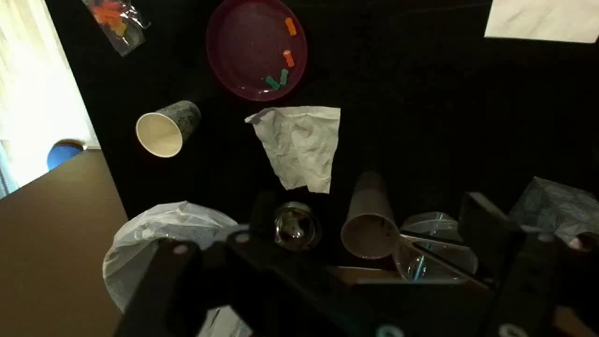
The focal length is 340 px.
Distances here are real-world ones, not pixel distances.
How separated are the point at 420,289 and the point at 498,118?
0.62 meters

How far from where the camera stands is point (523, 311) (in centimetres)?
7.4

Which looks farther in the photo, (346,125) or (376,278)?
(376,278)

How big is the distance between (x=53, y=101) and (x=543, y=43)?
1.81 meters

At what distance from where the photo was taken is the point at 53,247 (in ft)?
3.12

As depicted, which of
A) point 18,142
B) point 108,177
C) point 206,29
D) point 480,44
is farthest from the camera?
point 18,142

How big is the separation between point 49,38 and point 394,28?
1.49 metres

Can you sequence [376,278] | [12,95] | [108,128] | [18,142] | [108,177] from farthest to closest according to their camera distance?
[18,142] > [12,95] > [108,177] > [376,278] > [108,128]

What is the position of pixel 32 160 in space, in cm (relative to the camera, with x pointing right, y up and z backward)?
(-136.2, 4.7, -174.0)

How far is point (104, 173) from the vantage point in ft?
4.23

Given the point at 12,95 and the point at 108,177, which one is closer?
the point at 108,177

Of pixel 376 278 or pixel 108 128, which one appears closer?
pixel 108 128

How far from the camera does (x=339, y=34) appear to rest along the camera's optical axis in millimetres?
590

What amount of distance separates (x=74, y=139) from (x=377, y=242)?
1.60 m

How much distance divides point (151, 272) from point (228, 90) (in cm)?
59.0

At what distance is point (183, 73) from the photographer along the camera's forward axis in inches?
26.47

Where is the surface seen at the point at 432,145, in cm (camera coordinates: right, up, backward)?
(25.0, 4.6, -65.7)

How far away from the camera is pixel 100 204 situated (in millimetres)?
1130

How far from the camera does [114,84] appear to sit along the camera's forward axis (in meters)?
0.71

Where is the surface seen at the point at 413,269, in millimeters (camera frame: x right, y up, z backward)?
(232, -207, -712)

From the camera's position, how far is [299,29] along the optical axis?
0.58m

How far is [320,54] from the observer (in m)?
0.61

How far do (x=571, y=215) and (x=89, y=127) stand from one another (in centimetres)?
176.4
